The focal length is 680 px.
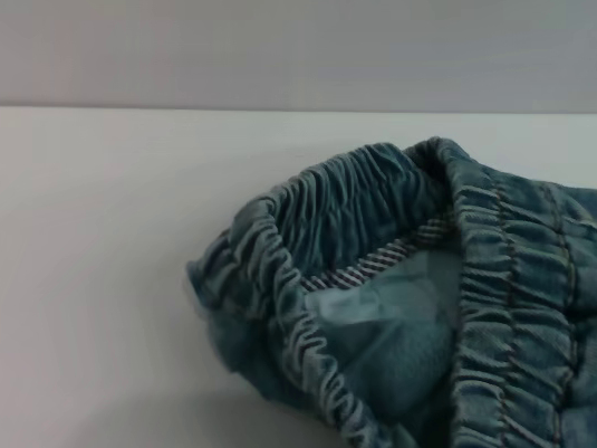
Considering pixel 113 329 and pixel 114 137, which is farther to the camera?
pixel 114 137

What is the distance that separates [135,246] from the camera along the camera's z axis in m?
0.28

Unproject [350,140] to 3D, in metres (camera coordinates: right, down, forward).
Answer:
(0.027, -0.043, 0.346)

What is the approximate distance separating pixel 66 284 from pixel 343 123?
162 mm

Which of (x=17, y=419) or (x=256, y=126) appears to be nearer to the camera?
(x=17, y=419)

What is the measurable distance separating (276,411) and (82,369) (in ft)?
0.23

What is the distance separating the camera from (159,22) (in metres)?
0.30

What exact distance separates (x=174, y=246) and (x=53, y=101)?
101mm

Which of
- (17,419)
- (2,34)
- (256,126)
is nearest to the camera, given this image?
(17,419)

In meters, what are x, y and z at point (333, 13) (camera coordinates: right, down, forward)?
(0.016, -0.095, 0.308)

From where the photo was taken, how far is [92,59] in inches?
12.15

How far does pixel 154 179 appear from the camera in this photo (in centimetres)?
30.8

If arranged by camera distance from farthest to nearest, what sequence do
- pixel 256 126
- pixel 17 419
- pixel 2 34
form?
pixel 256 126
pixel 2 34
pixel 17 419

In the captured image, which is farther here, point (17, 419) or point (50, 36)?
point (50, 36)

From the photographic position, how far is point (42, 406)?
0.23m

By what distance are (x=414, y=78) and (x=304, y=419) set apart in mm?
187

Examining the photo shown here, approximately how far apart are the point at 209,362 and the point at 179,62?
14.3cm

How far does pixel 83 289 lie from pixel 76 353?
2.8 cm

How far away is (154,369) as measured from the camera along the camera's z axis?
0.812ft

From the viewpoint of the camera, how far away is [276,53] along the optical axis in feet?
1.05

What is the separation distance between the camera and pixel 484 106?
371mm

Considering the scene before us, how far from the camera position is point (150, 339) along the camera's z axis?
25.5 cm

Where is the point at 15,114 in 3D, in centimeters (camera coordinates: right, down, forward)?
(-13.2, -5.1, 32.1)
